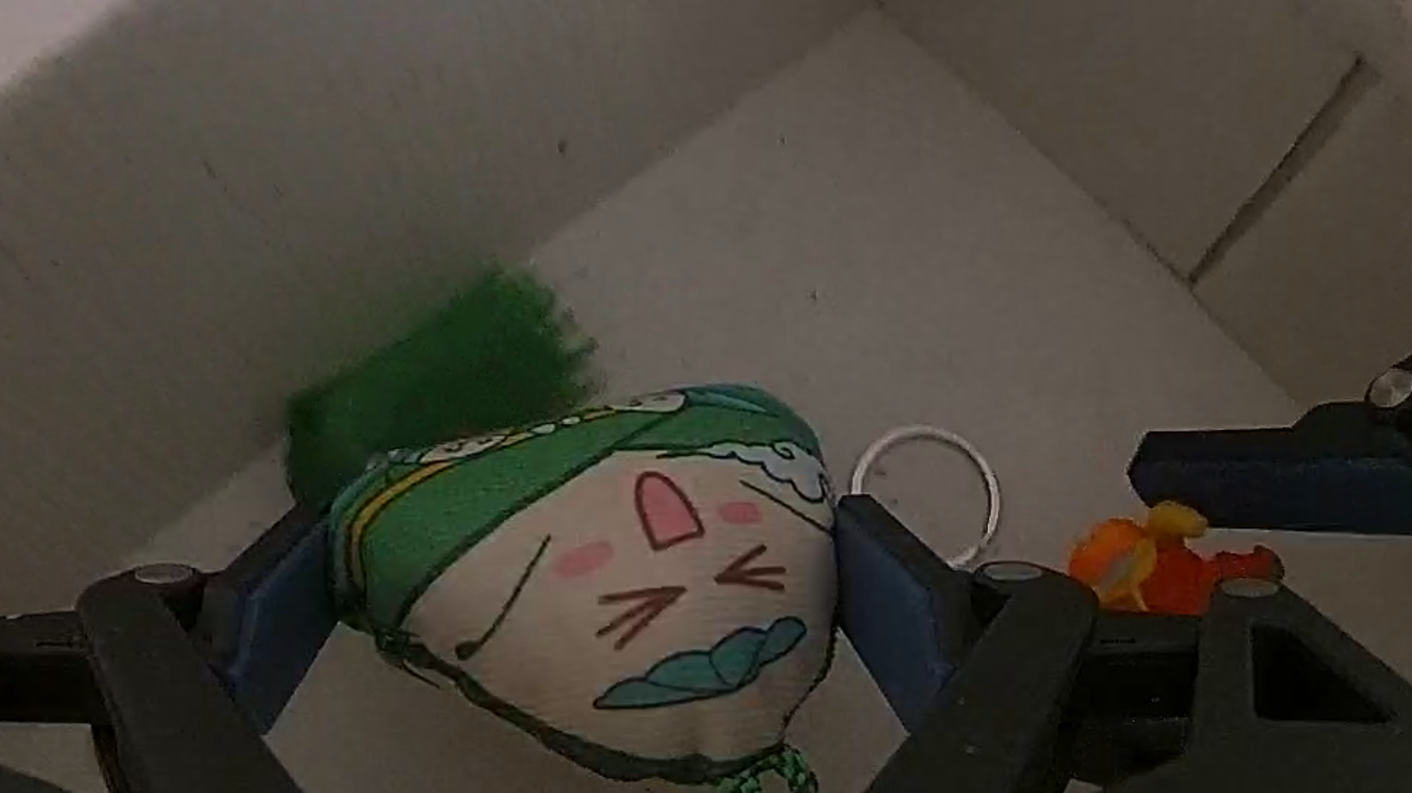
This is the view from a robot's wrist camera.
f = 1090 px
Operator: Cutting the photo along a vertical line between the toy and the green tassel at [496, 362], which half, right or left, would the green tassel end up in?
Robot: left
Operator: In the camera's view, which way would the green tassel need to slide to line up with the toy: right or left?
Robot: right
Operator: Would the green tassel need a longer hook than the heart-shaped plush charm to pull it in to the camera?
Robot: yes
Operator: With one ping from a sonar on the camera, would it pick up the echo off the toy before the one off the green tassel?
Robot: yes
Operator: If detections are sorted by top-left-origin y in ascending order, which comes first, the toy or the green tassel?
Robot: the green tassel
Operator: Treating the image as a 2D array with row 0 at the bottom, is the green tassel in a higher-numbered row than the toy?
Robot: yes
